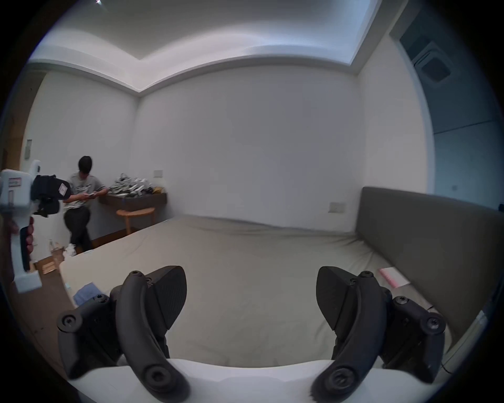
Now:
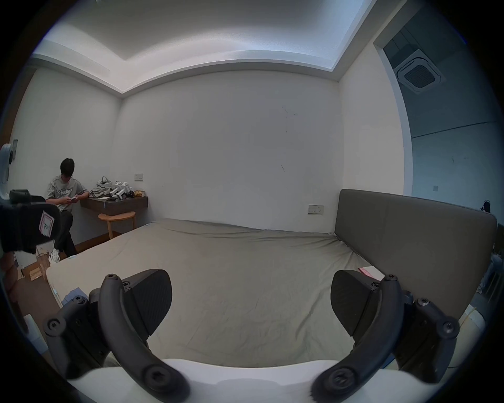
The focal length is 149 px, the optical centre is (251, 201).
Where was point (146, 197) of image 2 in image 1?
[165, 194]
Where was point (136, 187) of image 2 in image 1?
[156, 183]
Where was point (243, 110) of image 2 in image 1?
[262, 105]
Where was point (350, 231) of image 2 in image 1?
[371, 230]
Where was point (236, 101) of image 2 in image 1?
[254, 97]
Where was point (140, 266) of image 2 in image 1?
[157, 262]
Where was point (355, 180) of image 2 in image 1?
[377, 177]
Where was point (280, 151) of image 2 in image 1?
[300, 147]
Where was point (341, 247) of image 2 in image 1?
[362, 247]
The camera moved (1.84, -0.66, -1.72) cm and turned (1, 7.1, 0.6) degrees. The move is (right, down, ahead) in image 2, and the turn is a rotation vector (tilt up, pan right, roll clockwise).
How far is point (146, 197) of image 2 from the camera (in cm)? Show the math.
Match in image 1: (165, 194)
Lens distortion: too large to triangulate
Depth: about 157.0 cm
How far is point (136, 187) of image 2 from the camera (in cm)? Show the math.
Match in image 1: (156, 183)
Lens distortion: too large to triangulate
Depth: about 159.5 cm
